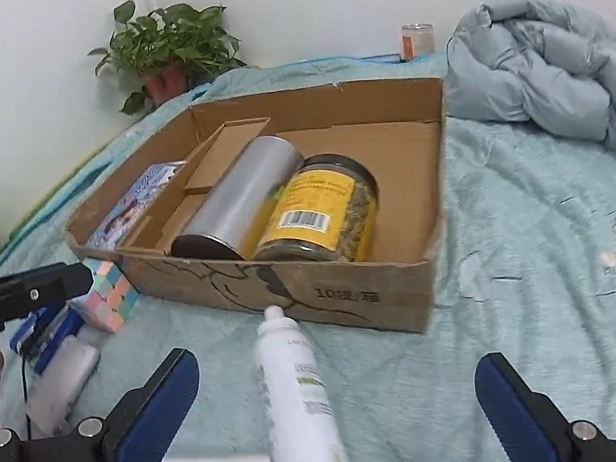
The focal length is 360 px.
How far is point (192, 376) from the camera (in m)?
0.099
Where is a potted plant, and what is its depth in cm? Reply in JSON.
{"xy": [175, 48], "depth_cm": 72.9}
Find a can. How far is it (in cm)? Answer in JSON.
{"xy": [226, 226], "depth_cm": 26.0}
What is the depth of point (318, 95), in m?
0.463
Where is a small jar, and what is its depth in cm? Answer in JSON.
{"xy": [323, 218], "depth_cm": 23.6}
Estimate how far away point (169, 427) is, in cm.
8.0
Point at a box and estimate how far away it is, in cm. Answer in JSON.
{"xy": [388, 124], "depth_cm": 46.0}
